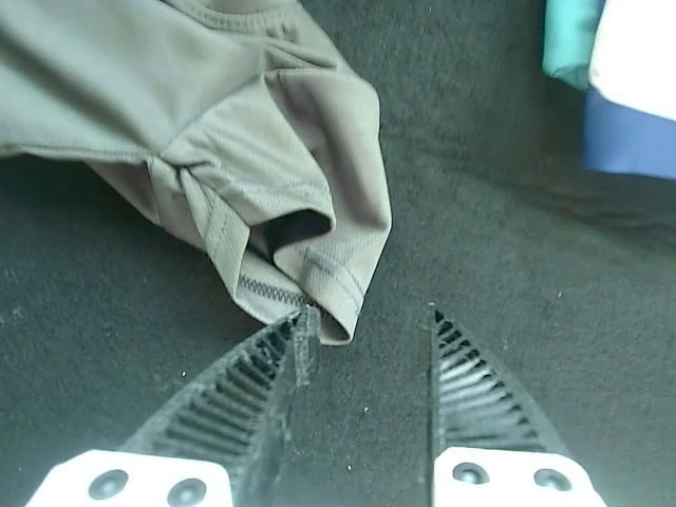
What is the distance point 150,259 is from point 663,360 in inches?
10.00

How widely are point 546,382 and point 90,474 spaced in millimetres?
217

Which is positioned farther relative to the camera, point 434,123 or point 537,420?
point 434,123

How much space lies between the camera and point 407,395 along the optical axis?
0.734 feet

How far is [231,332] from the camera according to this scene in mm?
217

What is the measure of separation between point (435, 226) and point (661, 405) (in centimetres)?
14.6

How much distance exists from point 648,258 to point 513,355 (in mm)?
86

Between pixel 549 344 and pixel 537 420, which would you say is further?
pixel 549 344

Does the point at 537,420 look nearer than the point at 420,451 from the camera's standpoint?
Yes

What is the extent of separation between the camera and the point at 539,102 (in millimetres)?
239

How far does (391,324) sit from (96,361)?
0.433ft

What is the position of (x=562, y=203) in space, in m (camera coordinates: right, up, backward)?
(0.113, 0.021, -0.238)

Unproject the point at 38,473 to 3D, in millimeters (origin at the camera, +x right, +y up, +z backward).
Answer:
(-125, -96, -203)

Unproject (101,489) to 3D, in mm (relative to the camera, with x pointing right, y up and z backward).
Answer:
(-32, -34, -67)

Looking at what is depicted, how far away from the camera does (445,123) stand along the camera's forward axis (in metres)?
0.23

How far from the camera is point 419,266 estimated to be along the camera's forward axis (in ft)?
0.75

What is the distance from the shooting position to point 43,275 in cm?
20.9

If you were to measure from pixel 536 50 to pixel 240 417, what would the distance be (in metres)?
0.23

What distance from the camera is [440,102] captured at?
23.3 cm

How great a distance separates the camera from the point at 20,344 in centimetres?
20.5

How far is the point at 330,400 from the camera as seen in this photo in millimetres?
219
